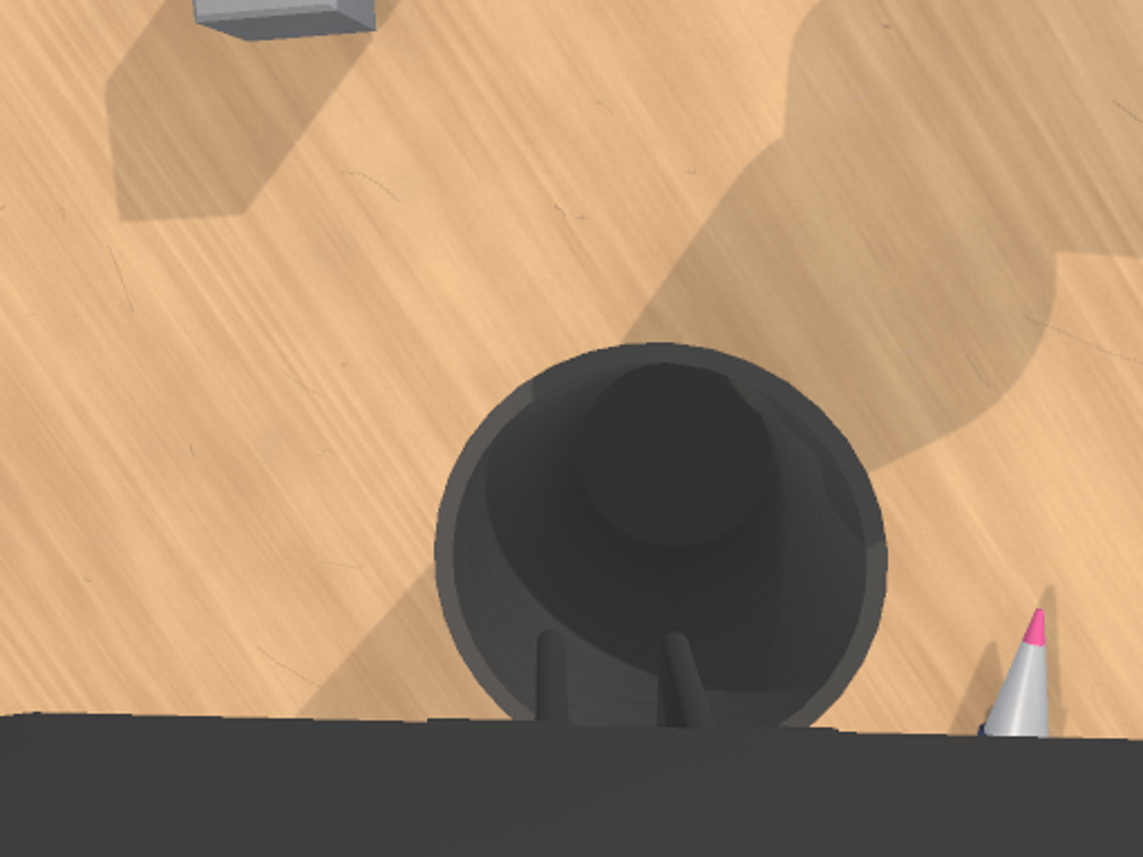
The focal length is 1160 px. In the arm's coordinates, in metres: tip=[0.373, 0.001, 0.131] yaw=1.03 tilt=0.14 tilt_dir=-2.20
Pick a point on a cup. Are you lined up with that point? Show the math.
Cup: at (663, 540)
Where the gripper would land: (654, 489)
Error right in the image: about 0.002 m
Error up in the image: about -0.011 m
Image right, in the arm's axes = (cos(yaw), sin(yaw)) = (cos(1.03), sin(1.03)) = (0.515, 0.857)
Image up, in the arm's axes = (-sin(yaw), cos(yaw)) = (-0.857, 0.515)
Move = error right * image right + error up * image up = 0.002 * (0.515, 0.857) + (-0.011) * (-0.857, 0.515) = (0.010, -0.004) m
New position = tip + move = (0.373, 0.001) + (0.010, -0.004) = (0.383, -0.003) m
Distance to move = sqrt(0.010^2 + (-0.004)^2) = 0.011 m
Lined up (within 0.02 m)? 0.011 < 0.02, so yes
